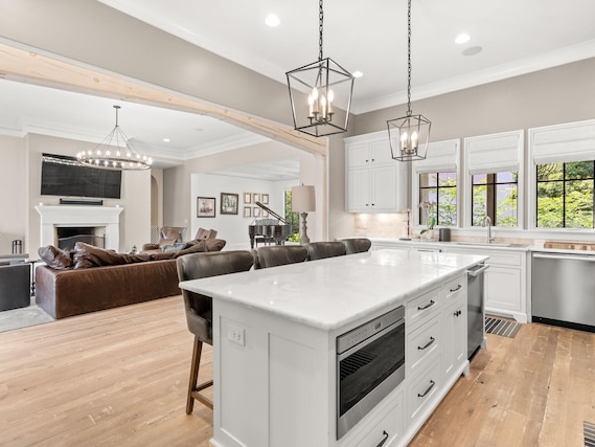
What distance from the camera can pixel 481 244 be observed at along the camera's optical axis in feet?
13.9

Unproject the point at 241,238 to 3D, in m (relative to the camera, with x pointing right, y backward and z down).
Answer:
(-2.04, -12.12, 0.53)

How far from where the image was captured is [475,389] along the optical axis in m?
2.43

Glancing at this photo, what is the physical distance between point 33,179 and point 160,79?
223 inches

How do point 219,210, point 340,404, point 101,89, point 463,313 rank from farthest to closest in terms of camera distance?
point 219,210, point 101,89, point 463,313, point 340,404

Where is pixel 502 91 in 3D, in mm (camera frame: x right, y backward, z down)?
(2838, -4526, -1822)

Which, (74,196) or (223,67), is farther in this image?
(74,196)

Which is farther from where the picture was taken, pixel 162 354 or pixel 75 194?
pixel 75 194

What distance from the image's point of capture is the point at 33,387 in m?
2.52

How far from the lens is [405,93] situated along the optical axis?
5.35 m

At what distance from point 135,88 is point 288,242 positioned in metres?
10.0

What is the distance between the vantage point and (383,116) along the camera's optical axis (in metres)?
5.73

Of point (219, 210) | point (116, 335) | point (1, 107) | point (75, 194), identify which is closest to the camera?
point (116, 335)

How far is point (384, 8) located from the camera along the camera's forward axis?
3293 millimetres

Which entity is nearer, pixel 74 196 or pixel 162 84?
pixel 162 84

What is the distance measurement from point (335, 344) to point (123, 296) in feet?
14.0

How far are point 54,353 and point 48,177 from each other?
18.7 ft

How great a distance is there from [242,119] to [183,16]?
124 cm

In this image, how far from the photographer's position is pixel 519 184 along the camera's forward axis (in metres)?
4.38

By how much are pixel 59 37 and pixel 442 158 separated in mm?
4776

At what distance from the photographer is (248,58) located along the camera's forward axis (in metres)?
4.17

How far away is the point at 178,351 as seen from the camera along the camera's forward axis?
3.17 m

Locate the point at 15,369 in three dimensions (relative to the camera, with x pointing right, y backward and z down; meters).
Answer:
(-2.36, -2.82, 1.21)
